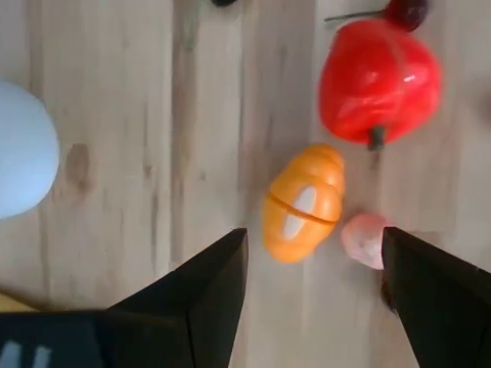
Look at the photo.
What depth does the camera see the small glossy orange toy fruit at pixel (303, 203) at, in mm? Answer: 171 mm.
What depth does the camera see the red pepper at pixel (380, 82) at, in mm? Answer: 144 mm.
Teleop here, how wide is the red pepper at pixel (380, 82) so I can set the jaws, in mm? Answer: 56 mm.
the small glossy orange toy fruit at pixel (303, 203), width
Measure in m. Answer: 0.040 m.
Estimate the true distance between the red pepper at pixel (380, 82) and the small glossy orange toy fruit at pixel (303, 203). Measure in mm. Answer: 69 mm.
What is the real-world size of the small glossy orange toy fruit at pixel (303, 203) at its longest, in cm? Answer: 6.4 cm.
